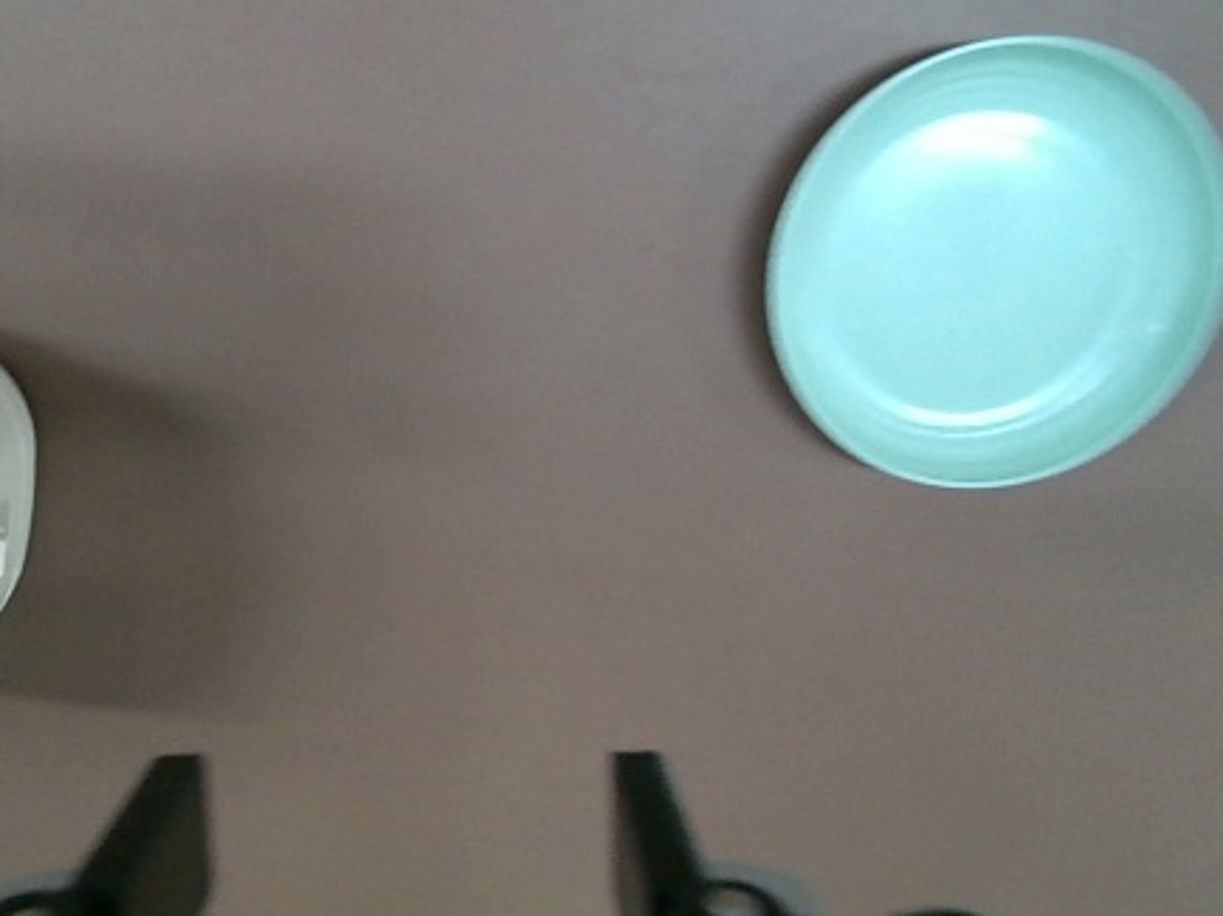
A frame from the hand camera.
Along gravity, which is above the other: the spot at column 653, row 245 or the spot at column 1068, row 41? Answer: The spot at column 1068, row 41 is higher.
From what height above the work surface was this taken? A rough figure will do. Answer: The camera is at 0.49 metres.
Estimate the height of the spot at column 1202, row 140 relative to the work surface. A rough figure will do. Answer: It's 0.02 metres up.
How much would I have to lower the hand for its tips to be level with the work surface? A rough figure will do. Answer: The tips are 0.35 metres up.
